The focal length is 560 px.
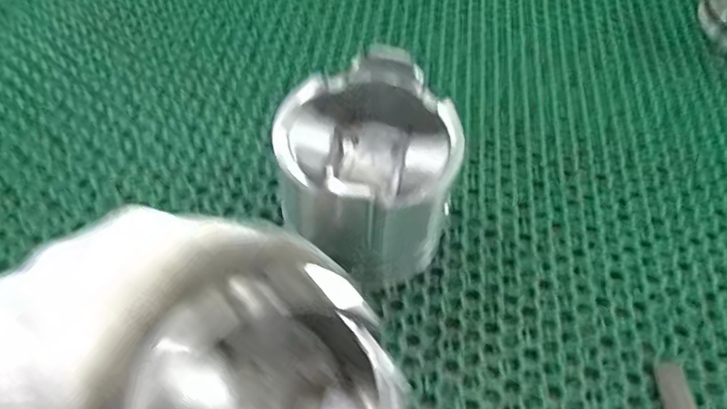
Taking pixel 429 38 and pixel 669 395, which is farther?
pixel 429 38

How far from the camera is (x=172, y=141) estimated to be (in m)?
0.36

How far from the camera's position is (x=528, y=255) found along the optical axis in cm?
32.5

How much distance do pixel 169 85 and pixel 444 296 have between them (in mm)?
234

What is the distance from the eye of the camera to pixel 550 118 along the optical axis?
387 millimetres

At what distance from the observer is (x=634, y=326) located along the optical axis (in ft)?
0.99

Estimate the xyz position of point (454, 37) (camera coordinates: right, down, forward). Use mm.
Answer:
(69, -127, 428)

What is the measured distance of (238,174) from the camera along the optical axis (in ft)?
1.14

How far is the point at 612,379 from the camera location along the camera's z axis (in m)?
0.29

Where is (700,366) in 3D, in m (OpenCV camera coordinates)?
(0.176, 0.085, 0.293)

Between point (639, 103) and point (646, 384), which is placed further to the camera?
point (639, 103)

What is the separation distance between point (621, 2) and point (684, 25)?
0.05 meters

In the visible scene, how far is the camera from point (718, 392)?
0.935 ft

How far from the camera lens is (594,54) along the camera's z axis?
427 millimetres

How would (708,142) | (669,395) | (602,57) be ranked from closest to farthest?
(669,395)
(708,142)
(602,57)

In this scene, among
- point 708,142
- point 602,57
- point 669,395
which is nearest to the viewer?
point 669,395

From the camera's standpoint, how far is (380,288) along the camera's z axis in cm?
30.5

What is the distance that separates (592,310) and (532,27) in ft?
0.79

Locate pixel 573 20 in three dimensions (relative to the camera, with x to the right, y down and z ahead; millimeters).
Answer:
(168, -147, 448)

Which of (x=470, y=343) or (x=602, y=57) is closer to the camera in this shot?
(x=470, y=343)

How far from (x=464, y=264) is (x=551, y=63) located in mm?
192

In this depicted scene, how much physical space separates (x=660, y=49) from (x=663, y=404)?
0.914 ft

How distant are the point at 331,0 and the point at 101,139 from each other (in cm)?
20.6
